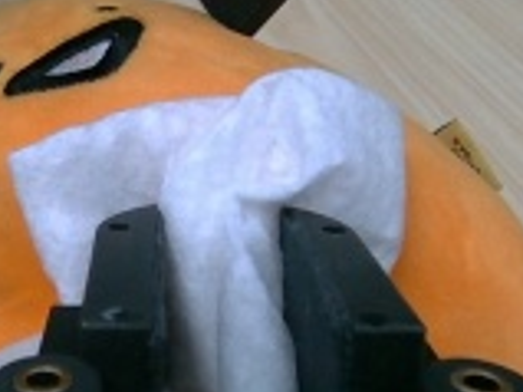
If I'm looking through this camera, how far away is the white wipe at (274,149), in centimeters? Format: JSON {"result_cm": 9.7}
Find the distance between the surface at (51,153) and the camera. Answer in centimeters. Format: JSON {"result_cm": 9.2}
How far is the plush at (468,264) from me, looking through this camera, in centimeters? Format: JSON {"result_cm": 10.6}
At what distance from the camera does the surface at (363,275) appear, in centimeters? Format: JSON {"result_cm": 7.9}
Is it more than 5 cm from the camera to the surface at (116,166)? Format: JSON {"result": true}
